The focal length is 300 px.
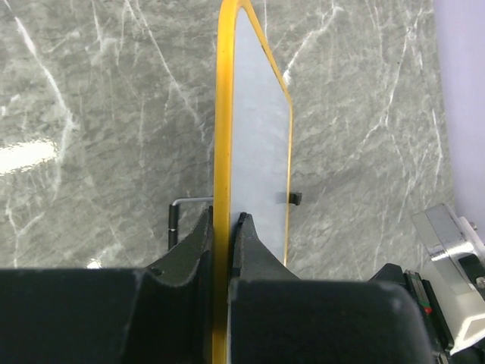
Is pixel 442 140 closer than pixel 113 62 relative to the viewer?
No

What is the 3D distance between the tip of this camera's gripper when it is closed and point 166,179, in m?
0.197

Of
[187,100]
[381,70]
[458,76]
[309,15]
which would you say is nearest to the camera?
[187,100]

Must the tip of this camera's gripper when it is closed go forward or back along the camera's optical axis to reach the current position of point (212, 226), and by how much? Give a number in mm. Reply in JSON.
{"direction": "back", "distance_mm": 33}

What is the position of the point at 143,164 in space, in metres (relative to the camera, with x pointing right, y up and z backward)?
(-0.104, 0.020, -0.316)

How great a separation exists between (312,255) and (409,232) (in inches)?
9.50

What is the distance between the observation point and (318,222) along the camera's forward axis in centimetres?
44.3

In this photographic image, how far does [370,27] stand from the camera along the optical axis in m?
0.463

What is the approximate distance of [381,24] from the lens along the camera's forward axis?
18.69 inches

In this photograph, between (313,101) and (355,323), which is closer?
(355,323)

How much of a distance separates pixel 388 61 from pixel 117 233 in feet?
1.598

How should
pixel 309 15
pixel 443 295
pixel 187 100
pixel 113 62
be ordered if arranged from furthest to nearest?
pixel 309 15 → pixel 187 100 → pixel 113 62 → pixel 443 295

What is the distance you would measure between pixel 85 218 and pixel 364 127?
415 millimetres

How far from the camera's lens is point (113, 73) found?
29.5 centimetres

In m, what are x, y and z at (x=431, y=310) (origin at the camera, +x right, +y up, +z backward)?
(0.129, -0.085, -0.199)

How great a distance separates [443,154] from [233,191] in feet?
2.074

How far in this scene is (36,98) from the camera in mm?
266

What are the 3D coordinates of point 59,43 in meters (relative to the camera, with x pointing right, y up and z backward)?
(-0.168, 0.130, -0.271)

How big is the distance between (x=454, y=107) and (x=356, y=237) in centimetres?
36.2

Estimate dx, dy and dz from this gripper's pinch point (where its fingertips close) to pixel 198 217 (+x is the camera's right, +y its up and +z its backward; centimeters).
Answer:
(-4.4, -2.2, -20.1)

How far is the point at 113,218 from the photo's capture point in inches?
12.06

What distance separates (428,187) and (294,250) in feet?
1.121

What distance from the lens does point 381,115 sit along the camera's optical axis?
0.492 metres

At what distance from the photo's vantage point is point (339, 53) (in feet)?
1.428

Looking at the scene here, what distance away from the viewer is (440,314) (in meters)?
0.195

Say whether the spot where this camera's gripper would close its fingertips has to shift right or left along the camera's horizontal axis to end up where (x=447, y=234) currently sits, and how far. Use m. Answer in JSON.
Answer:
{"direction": "right", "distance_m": 0.127}
